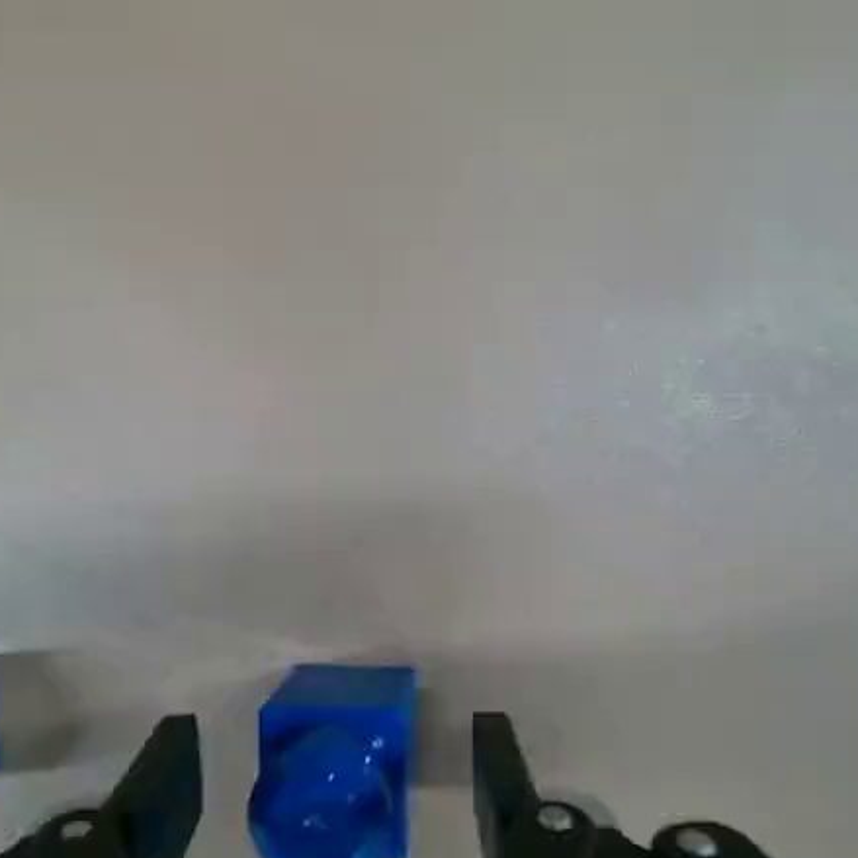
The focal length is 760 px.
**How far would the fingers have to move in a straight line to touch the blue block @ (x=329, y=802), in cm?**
1.5

